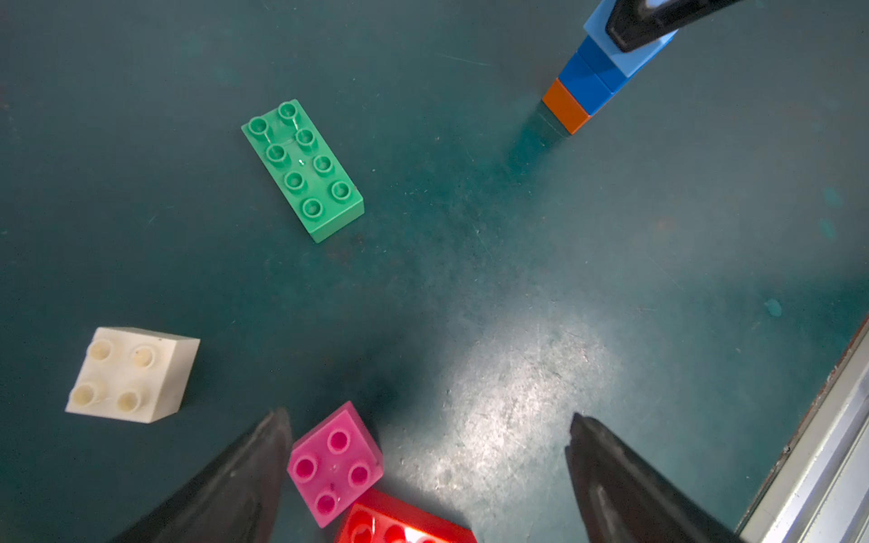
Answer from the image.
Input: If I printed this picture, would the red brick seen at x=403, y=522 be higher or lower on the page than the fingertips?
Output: lower
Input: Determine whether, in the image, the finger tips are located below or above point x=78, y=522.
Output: above
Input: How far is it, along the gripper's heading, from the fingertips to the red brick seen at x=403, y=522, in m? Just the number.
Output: 0.008
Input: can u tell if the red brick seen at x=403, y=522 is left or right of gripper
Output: left
